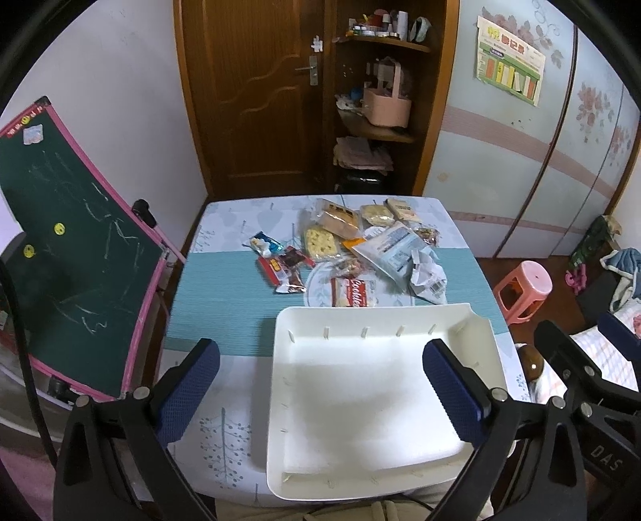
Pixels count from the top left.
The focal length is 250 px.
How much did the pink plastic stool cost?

Can't tell from the photo.

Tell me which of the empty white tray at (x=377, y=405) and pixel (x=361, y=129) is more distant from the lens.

The more distant is pixel (x=361, y=129).

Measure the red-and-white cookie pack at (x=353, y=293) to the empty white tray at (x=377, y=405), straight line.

They're about 18.9cm apart.

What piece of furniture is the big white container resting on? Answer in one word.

Table

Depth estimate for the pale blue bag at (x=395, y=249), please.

It's roughly 44.6cm from the lens.

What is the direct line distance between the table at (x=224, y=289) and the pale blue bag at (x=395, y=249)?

~32.5cm

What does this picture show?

A robot's two dark grippers reach toward a table holding an empty white tray and a pile of packaged snacks, in a room with a chalkboard, a wooden door and a wardrobe.

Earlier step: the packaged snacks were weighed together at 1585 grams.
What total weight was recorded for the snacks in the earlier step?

The snacks weighed 1585 grams in total.

